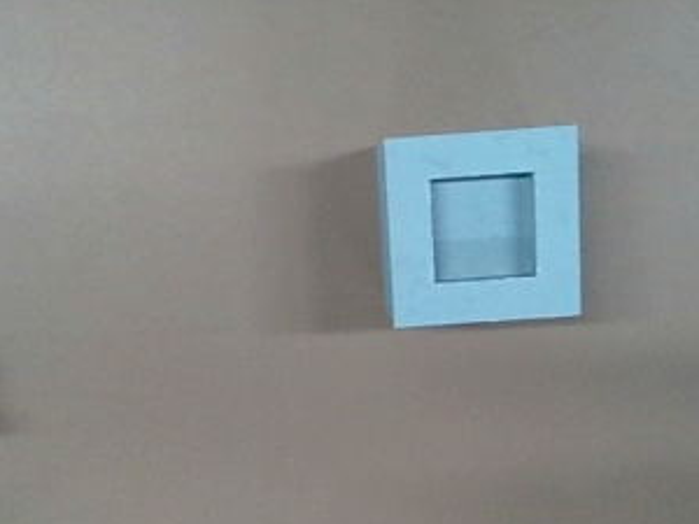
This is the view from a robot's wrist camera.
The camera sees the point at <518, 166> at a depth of 0.433 m.
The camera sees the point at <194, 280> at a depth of 0.512 m.
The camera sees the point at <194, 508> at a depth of 0.524 m.
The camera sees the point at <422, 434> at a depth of 0.523 m.
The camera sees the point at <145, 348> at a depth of 0.515 m.
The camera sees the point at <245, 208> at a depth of 0.509 m.
